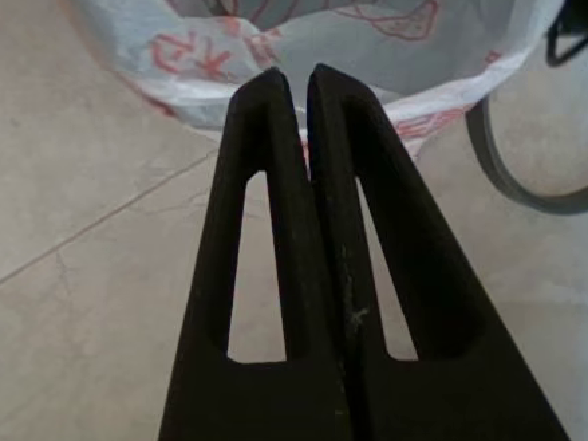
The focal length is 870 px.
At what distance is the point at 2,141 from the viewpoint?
0.575m

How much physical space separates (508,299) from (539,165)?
0.434ft

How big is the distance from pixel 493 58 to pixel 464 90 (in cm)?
1.9

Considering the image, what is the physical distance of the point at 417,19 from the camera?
0.387m

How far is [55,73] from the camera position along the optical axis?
0.575 metres

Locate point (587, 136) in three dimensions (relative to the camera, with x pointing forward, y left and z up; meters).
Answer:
(0.812, -0.267, 0.079)

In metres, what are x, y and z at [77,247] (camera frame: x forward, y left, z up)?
(0.626, 0.158, -0.019)

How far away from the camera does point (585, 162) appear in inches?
32.35

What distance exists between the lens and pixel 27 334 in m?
0.632

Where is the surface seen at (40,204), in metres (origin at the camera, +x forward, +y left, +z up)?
(0.603, 0.179, 0.012)

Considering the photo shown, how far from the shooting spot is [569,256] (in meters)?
0.857

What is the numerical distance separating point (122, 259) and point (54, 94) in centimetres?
13.7

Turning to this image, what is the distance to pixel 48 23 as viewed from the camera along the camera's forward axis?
0.562 m

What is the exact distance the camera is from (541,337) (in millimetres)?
878

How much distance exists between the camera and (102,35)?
1.003 feet
